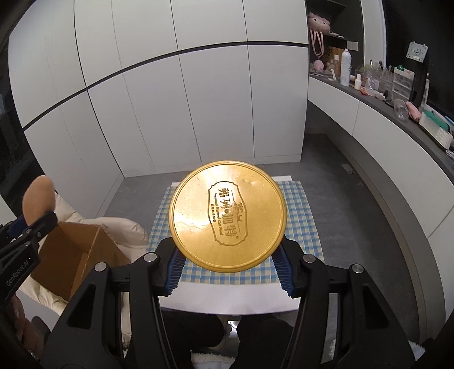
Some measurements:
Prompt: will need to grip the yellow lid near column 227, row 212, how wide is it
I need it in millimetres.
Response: 59 mm

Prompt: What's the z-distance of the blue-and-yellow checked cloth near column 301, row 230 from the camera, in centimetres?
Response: 53.6 cm

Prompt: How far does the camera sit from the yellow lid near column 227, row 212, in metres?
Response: 0.085 m

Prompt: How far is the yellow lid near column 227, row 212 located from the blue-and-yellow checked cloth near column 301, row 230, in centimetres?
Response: 53.8 cm

